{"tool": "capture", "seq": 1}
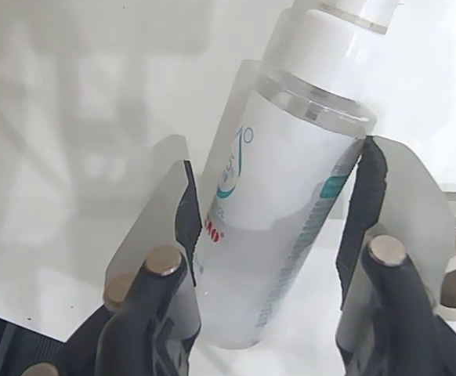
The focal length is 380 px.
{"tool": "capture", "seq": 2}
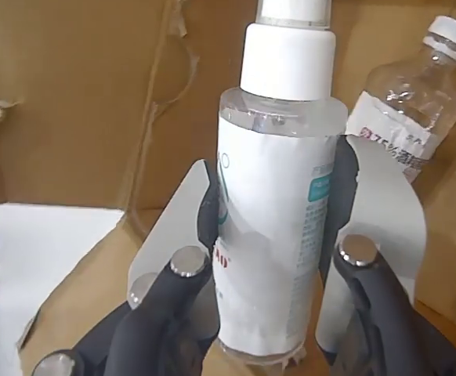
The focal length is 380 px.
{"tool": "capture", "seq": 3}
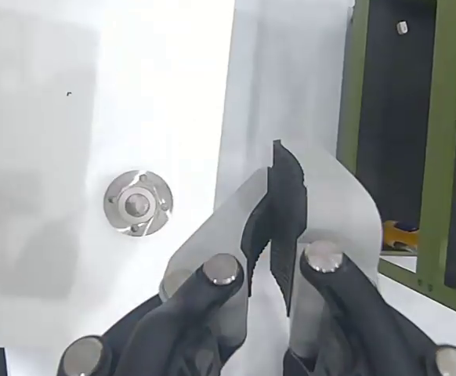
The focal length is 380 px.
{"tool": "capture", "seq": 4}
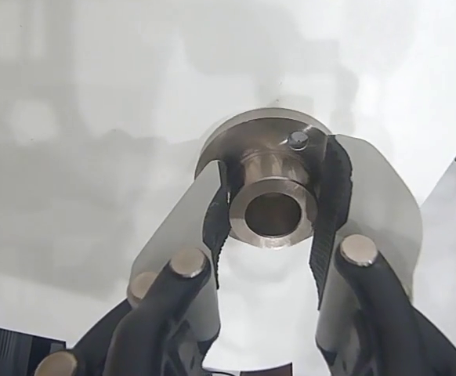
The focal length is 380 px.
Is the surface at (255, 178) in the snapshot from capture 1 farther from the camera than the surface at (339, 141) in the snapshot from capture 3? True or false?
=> False.
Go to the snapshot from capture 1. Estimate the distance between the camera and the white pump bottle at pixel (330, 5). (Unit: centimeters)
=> 10.4 cm.
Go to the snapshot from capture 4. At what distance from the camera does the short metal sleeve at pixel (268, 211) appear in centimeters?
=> 12.4 cm.
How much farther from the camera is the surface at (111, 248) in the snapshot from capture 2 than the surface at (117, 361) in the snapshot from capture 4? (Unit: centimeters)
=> 21.1 cm.
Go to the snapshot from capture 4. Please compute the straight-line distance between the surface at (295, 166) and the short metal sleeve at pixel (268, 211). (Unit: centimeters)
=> 1.7 cm.
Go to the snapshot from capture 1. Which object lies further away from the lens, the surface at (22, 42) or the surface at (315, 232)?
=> The surface at (22, 42).
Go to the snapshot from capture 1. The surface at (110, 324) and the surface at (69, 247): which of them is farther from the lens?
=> The surface at (69, 247).
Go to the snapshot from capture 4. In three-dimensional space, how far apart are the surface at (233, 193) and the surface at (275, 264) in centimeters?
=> 5.6 cm.
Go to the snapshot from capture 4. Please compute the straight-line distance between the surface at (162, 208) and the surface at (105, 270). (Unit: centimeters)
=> 4.5 cm.
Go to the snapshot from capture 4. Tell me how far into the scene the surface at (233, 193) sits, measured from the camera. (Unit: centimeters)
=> 12.1 cm.
